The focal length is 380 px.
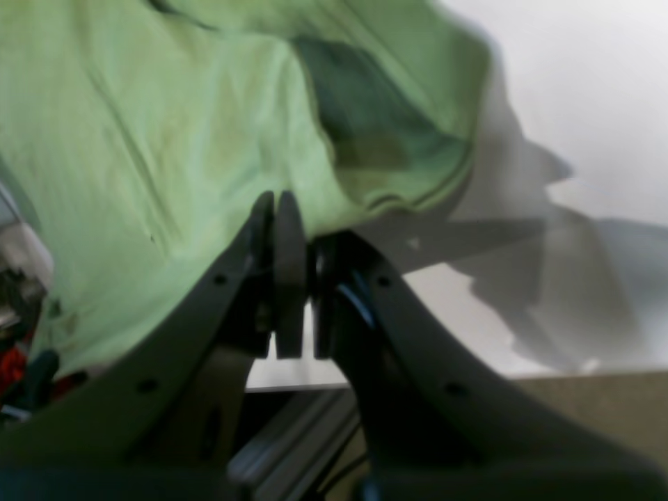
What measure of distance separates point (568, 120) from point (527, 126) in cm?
1.2

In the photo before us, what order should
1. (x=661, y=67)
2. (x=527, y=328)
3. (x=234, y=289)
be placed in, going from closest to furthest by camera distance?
(x=234, y=289), (x=661, y=67), (x=527, y=328)

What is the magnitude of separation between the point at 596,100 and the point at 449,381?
0.357ft

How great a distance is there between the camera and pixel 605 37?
0.115 m

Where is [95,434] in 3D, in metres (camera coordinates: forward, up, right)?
(0.047, -0.024, -0.031)

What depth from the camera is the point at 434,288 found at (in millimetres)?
184

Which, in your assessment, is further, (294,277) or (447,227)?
(447,227)

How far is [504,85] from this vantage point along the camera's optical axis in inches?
5.31

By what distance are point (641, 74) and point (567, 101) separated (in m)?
0.018

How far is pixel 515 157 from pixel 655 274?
0.058m

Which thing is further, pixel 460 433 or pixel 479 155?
pixel 479 155

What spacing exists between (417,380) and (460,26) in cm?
12.6

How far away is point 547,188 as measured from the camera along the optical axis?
0.463 feet

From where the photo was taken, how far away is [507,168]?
145 millimetres

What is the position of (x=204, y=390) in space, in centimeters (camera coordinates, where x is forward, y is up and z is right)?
(6.3, -2.4, -2.2)

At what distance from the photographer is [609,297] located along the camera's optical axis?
14.4 centimetres

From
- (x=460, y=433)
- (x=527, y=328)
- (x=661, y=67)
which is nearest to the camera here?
(x=460, y=433)

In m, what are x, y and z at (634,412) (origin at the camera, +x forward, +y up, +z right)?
(0.949, -0.381, 0.702)

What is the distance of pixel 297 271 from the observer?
0.089 metres

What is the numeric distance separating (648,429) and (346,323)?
119.0cm

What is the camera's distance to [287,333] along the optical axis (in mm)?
94

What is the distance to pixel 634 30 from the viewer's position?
11.1 centimetres

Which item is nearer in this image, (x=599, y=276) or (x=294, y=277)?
(x=294, y=277)
